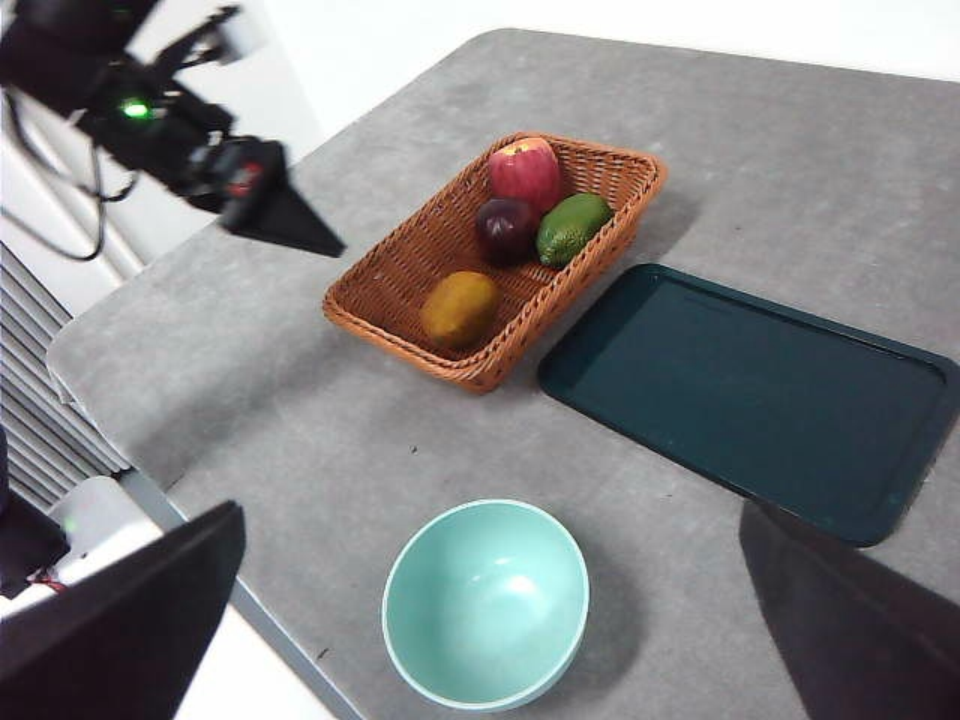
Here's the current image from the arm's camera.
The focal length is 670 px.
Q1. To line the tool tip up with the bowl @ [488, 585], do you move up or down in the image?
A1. Down

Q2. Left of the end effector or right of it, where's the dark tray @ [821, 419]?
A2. Right

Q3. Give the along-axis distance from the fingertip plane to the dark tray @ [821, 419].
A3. 12.2 inches

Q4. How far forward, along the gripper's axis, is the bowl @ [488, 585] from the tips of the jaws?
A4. 9.5 inches

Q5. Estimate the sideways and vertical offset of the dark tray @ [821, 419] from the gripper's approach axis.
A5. 8.8 inches to the right, 5.3 inches down

